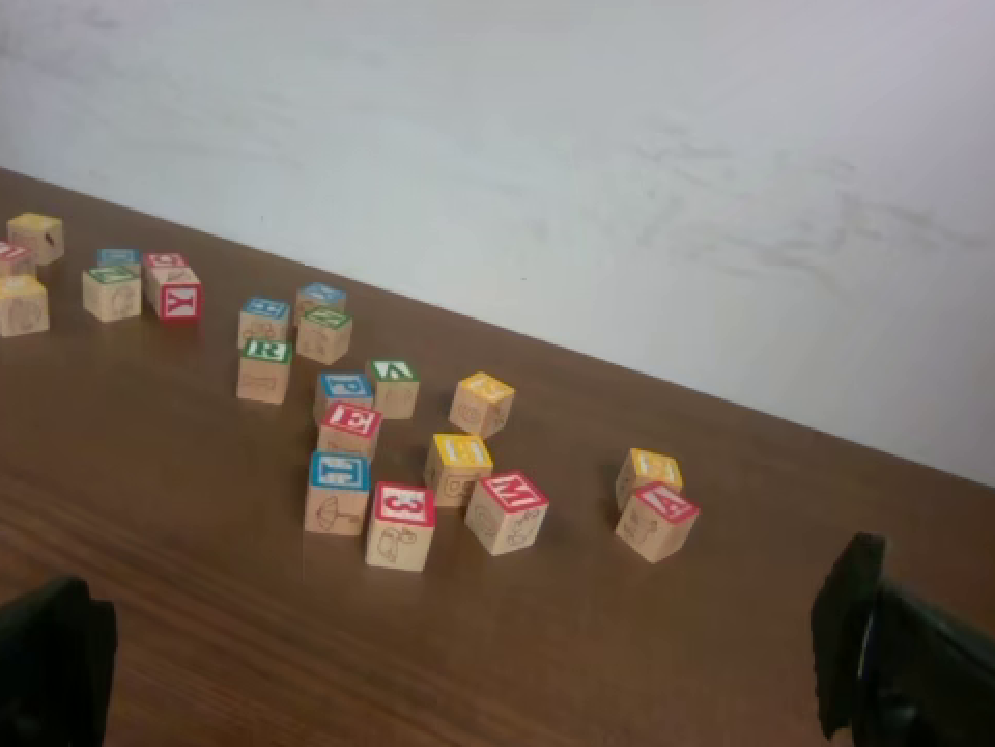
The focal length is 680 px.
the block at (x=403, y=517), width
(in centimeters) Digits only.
3.2
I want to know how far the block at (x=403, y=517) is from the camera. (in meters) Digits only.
0.330
